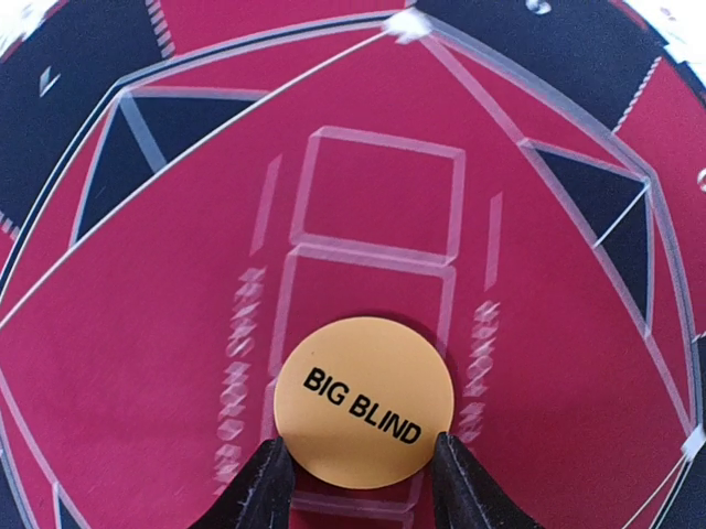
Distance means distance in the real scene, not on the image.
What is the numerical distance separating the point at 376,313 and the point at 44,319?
0.368 feet

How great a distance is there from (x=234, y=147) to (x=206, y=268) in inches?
1.50

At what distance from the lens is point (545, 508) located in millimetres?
94

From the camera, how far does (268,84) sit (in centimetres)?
11.2

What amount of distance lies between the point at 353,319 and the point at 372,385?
1.8 centimetres

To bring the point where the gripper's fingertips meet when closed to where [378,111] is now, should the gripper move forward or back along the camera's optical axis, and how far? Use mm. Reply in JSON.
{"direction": "forward", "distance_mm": 18}

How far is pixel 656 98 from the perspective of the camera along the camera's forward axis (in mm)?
121

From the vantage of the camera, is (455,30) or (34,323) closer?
(34,323)

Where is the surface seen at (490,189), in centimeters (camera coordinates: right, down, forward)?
(4.2, -2.2, 10.9)

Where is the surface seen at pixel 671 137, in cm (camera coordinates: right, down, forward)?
(13.8, -5.5, 11.8)

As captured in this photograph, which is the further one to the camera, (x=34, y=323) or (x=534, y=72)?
(x=534, y=72)

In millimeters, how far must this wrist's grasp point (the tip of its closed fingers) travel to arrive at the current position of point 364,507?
19

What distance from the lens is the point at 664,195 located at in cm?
11.3

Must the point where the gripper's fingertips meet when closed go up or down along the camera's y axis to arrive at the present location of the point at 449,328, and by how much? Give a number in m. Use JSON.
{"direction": "up", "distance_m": 0.034}

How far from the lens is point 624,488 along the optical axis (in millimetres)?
96

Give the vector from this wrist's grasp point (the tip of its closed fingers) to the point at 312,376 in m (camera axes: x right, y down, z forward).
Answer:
(-0.012, -0.023, 0.001)

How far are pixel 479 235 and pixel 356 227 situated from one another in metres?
0.036

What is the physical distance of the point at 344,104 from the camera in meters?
0.112

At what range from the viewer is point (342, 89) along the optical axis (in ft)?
0.369

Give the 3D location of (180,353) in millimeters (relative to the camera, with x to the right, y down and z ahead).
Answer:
(-50, 26, 98)

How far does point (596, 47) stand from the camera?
12.3 centimetres

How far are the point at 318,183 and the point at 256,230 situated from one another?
0.022 meters

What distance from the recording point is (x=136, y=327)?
99 millimetres

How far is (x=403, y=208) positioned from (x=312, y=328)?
0.042 meters
